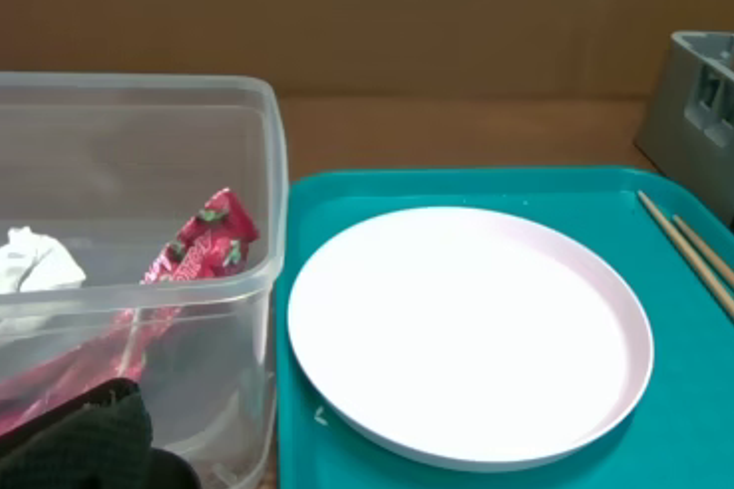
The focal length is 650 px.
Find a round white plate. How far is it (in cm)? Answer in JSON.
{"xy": [470, 325], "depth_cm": 34.7}
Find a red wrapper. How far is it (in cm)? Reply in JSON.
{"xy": [205, 255], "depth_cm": 29.2}
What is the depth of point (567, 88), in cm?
66.4
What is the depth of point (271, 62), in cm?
58.5
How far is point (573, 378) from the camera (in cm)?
32.0
